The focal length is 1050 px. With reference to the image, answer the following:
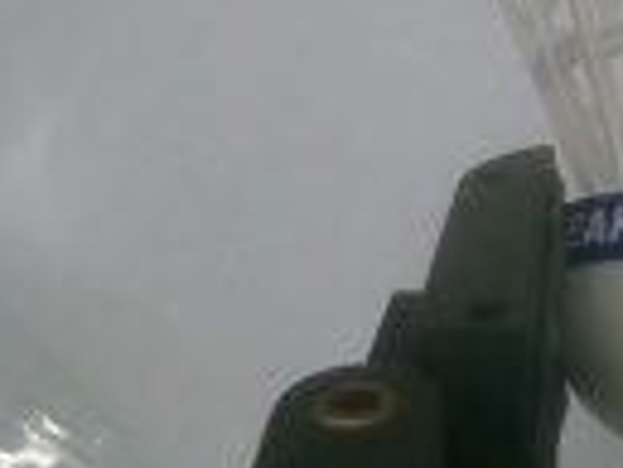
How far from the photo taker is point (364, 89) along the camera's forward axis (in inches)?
13.35

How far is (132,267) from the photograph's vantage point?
0.322m

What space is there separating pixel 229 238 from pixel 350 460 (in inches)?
10.22

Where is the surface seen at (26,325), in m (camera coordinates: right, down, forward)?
(-0.074, 0.024, 0.317)

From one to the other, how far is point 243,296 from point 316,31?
89mm

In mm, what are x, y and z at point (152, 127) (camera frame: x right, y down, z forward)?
(-45, -32, 333)

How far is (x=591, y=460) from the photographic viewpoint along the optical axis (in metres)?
0.309

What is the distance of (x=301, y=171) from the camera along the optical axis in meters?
0.331

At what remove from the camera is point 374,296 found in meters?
0.321

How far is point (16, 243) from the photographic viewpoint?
32.4 cm

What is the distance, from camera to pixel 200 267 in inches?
12.70

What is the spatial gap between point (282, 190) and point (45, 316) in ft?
0.239

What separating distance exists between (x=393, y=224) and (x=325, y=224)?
0.020 metres

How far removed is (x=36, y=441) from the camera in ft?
1.013

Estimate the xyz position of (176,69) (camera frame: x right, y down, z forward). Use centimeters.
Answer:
(-3.9, -5.1, 33.9)

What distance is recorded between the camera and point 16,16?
0.342 m
